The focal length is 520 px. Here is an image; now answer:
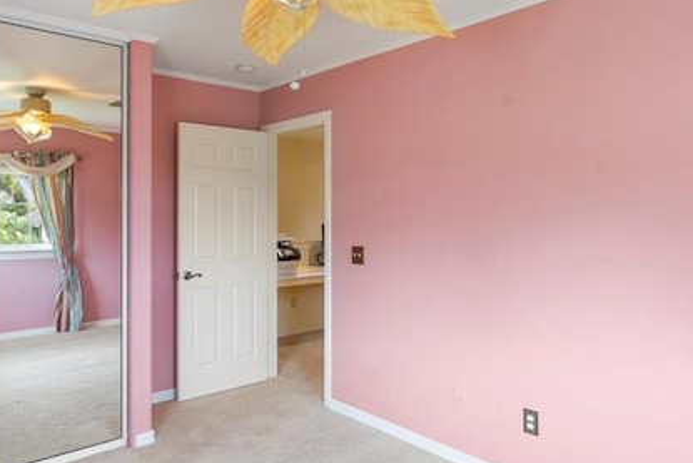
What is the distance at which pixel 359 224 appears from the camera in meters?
3.44

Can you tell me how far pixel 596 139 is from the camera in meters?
2.32

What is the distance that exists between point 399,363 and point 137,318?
1.59 m

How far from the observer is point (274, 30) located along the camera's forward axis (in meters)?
1.92

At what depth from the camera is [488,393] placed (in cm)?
276

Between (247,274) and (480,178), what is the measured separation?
2.09m

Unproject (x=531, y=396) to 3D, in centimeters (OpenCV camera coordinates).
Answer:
(90, 81, 258)

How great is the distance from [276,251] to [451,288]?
181 centimetres

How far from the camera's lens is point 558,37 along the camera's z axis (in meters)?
2.44

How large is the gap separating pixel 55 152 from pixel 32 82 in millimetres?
376

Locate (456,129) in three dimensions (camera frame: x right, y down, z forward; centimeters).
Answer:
(60, -56, 287)

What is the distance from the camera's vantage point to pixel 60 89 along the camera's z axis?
2788 mm

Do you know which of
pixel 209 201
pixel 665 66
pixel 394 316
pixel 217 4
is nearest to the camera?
pixel 665 66

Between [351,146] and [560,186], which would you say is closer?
[560,186]

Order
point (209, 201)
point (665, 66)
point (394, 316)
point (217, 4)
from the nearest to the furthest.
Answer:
1. point (665, 66)
2. point (217, 4)
3. point (394, 316)
4. point (209, 201)

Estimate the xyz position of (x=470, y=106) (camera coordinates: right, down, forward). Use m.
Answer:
(0.66, -0.68, 2.80)

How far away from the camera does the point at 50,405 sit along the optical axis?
9.43 feet

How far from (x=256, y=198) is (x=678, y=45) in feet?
9.55

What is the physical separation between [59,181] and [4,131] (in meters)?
0.36

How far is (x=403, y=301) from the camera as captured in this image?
318 centimetres

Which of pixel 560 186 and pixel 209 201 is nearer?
pixel 560 186

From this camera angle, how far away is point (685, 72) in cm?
207

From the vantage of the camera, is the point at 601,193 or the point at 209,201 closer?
the point at 601,193
